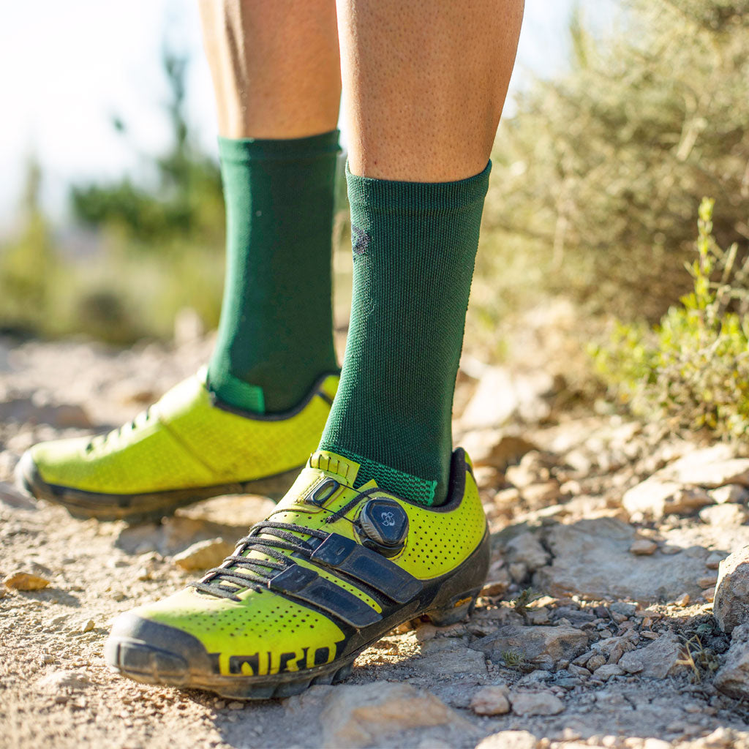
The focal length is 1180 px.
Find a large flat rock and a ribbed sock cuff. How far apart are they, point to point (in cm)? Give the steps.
Large flat rock: pixel (614, 565), depth ≈ 86.1 cm
Ribbed sock cuff: pixel (416, 192), depth ≈ 74.2 cm
Offset in the image plane ≈ 29.5 cm
Depth offset = 86.1 - 74.2 = 11.9 cm
Total distance = sqrt(offset in the image plane^2 + depth offset^2) = sqrt(29.5^2 + 11.9^2) = 31.8 cm
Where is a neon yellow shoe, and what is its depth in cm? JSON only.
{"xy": [311, 587], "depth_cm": 71.6}
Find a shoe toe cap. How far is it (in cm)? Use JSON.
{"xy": [154, 651], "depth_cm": 66.7}
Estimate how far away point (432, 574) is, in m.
0.763
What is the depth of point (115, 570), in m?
0.903
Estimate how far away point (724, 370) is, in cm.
95.5
